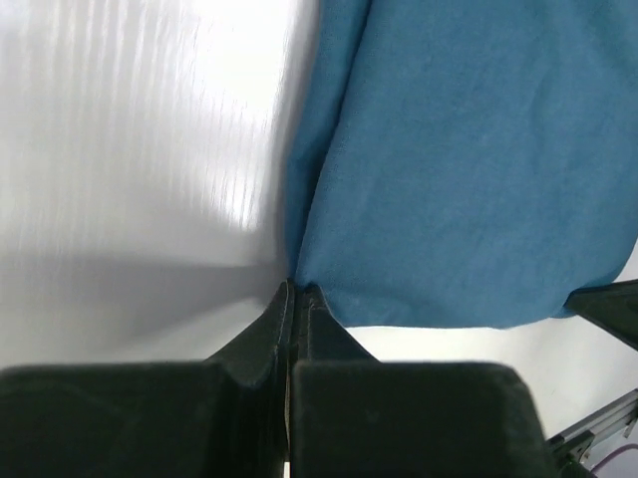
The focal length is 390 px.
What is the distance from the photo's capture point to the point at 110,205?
0.112m

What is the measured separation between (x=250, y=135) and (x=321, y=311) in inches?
2.40

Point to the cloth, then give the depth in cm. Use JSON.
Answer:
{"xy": [469, 170], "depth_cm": 17.3}

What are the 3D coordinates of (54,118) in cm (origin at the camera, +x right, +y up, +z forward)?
(-6.7, 3.2, 9.7)

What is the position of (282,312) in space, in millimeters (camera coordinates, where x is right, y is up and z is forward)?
(-11, -19, 110)

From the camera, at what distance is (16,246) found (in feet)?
0.339

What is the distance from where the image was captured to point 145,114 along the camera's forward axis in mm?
108

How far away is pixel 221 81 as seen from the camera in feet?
0.379

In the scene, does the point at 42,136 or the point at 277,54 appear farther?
the point at 277,54

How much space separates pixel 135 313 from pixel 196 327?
2.3 cm

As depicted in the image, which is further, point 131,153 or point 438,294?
point 438,294

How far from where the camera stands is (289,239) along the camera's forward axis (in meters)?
0.146

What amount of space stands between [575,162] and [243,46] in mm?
194

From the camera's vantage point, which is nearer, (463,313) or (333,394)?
(333,394)

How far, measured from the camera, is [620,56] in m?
0.196

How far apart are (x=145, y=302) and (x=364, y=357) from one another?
0.272ft

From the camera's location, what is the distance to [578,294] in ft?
0.904

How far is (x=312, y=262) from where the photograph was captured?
146mm
